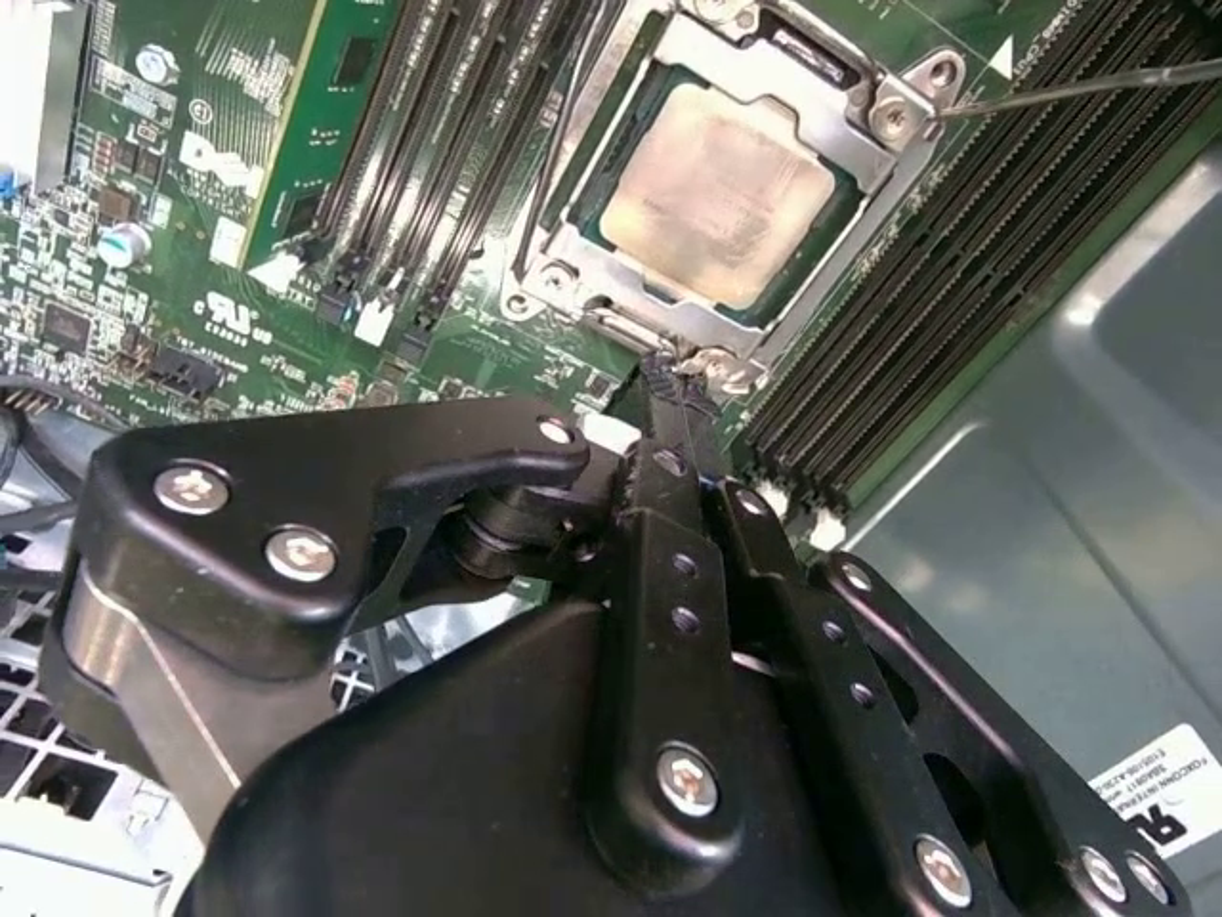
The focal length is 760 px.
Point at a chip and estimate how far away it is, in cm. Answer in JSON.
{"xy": [718, 199], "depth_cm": 17.0}
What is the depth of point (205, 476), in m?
0.072
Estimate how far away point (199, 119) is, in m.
0.170
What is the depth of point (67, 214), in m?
0.182
